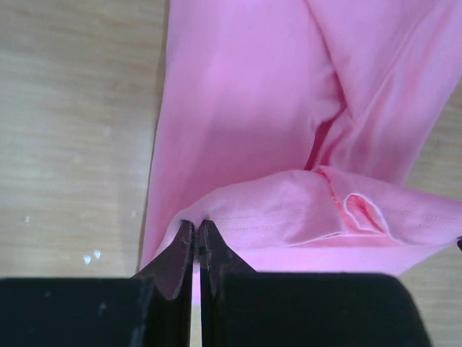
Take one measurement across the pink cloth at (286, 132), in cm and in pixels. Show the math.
Real span ≈ 21.7 cm
Opposite edges: (157, 132), (428, 132)
Apparent span = 428 - 157 = 271 px
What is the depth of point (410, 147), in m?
0.253
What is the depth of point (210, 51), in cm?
20.7
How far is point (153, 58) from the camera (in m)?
0.205
